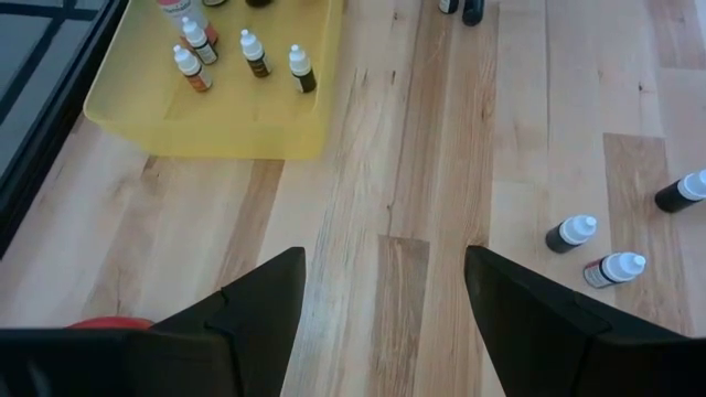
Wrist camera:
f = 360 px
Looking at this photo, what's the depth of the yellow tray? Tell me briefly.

Maybe 27.2 cm.

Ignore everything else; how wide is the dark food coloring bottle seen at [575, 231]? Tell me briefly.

Close to 1.8 cm.

